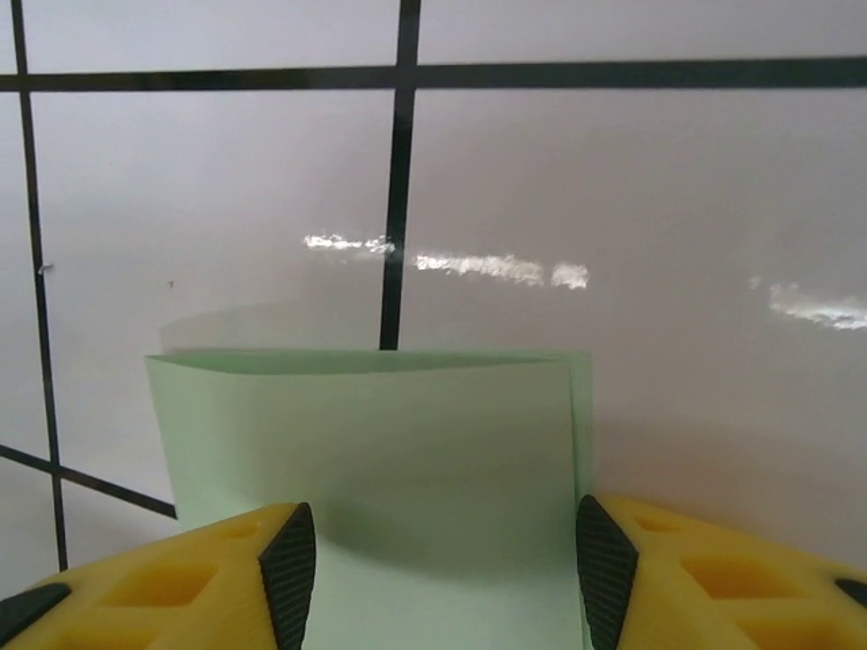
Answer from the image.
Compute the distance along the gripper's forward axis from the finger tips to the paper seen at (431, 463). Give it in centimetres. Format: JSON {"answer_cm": 1.2}
